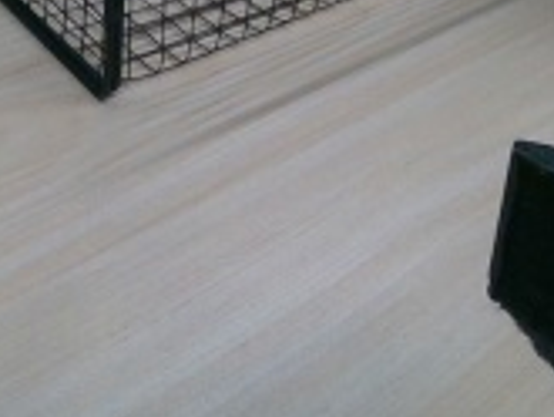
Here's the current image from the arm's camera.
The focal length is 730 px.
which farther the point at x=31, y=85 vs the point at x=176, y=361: The point at x=31, y=85
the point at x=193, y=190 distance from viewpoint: 22.9 centimetres
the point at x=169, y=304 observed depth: 19.9 centimetres
